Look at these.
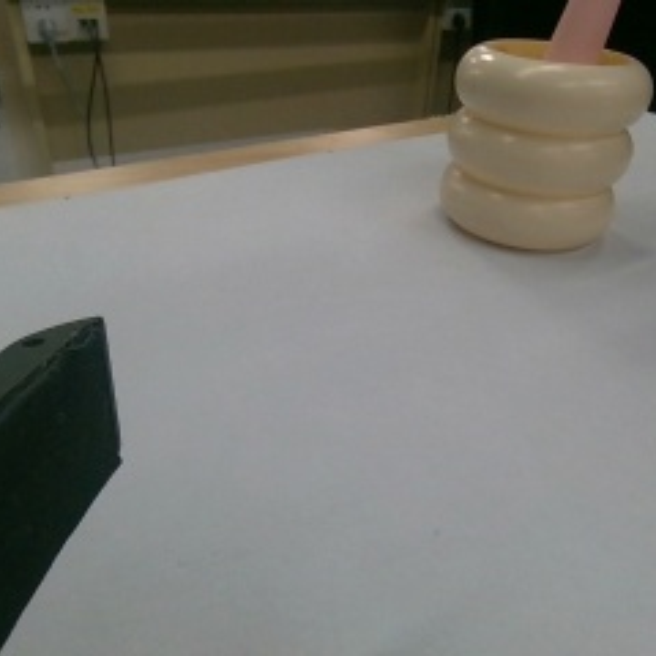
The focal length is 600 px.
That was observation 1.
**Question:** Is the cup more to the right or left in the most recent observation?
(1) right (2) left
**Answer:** 1

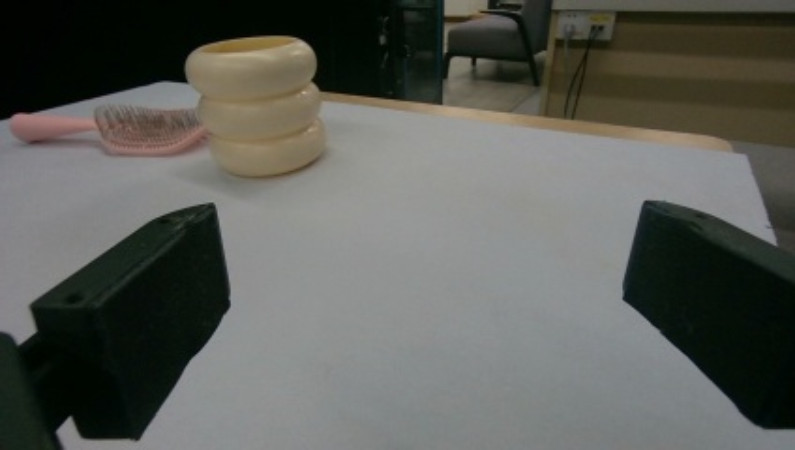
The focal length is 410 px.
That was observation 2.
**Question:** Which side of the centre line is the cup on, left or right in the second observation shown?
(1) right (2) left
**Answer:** 2

